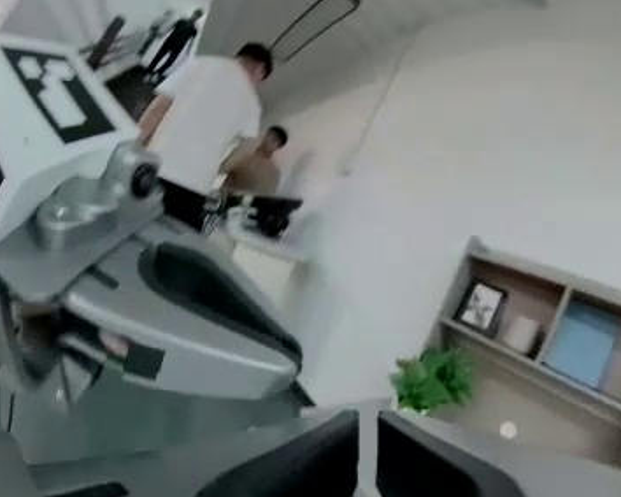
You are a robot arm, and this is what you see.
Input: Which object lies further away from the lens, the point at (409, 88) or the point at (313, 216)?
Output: The point at (313, 216).
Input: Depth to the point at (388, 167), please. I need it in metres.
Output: 1.31 m.
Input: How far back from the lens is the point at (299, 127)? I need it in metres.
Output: 2.71 m.
